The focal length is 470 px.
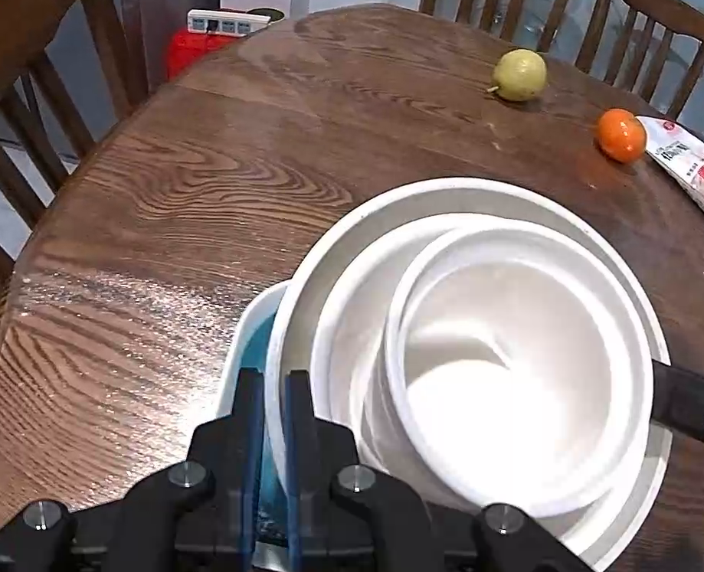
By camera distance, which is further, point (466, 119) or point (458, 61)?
point (458, 61)

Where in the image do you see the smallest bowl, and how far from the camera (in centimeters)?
(515, 355), 15.7 centimeters

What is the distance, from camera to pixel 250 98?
0.381m

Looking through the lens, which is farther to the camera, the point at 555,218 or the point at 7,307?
the point at 7,307

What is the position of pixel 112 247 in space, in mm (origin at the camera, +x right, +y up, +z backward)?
(-149, 23, -267)

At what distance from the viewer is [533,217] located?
0.161 metres

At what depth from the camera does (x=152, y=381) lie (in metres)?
0.225

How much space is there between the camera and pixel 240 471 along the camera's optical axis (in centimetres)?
8.3

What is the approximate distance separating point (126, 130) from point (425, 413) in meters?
0.322

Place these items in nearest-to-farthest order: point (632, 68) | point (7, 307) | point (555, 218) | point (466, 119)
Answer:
point (555, 218), point (7, 307), point (466, 119), point (632, 68)

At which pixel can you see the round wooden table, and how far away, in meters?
(209, 179), 0.316 meters

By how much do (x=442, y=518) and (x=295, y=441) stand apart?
0.035m

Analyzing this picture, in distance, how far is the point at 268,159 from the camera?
33.8cm

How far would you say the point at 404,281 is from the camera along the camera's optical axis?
4.84 inches

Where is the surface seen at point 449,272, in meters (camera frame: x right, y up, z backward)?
(0.029, 0.004, -0.138)

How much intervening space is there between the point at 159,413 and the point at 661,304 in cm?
38.1

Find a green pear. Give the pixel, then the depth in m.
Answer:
(519, 73), 0.430 m

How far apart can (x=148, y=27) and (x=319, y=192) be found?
3.326 ft

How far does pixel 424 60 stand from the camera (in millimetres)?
482

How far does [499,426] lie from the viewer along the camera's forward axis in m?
0.145
